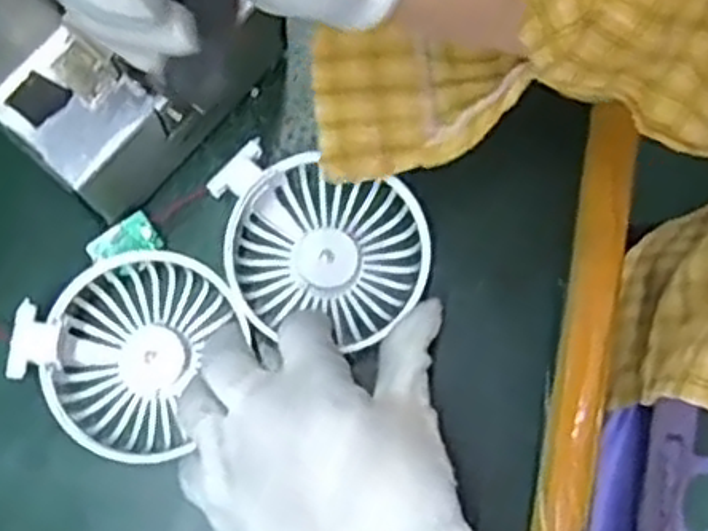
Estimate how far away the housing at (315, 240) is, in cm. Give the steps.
Opposite edges: (222, 253), (431, 253)
Real size ≈ 9.5 cm
Apparent size = 431 − 222 = 209 px
Focal length ≈ 920 px
Depth = focal length × real size ÷ apparent size = 920 × 9.5 ÷ 209 = 41.8 cm
